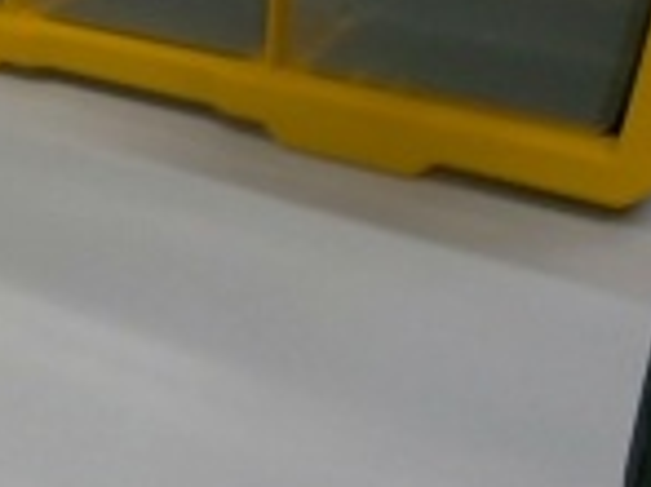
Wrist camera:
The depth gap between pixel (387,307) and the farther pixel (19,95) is 0.10 metres.
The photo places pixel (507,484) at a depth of 0.23 metres.
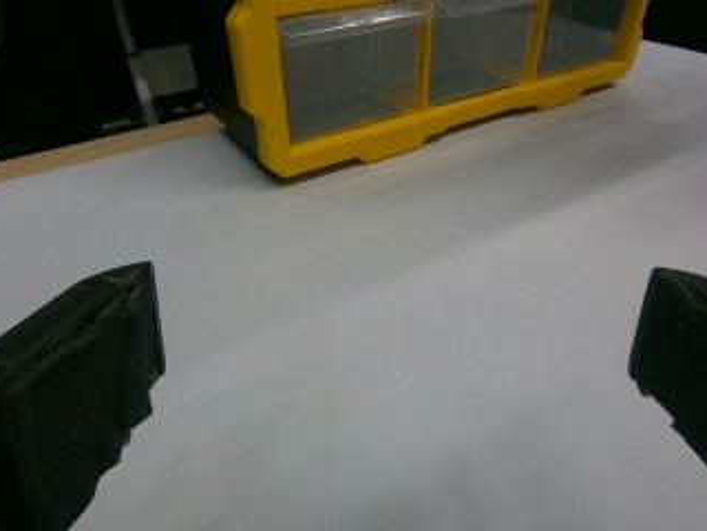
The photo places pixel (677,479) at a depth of 0.17 metres.
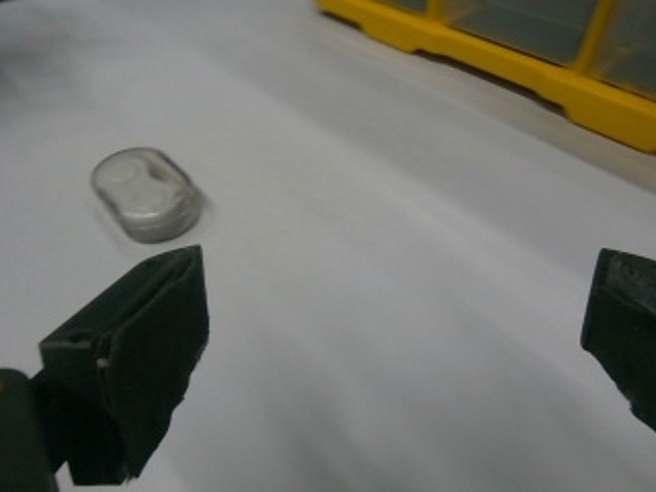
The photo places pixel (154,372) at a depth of 0.07 metres.
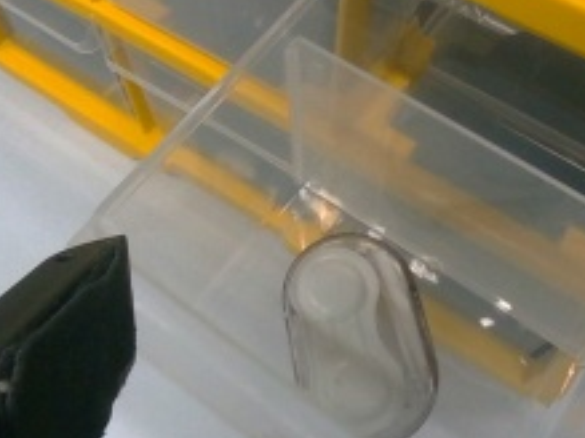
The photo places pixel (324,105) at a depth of 0.16 metres.
